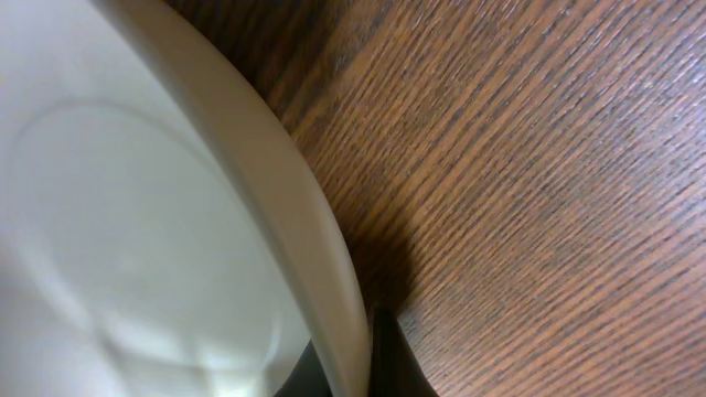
**Determine the distance from the surface at [346, 225] to the surface at [488, 191].**
1.4 inches

**Looking at this photo, what's the depth of the surface at [559, 124]?**
2.8 inches

**From the camera, how far is the surface at [586, 358]?**
3.4 inches

**Guess how far the surface at [346, 225] is from the lens.**
3.7 inches

**Next, the distance between the surface at [559, 124] and the surface at [425, 20].**
1.4 inches

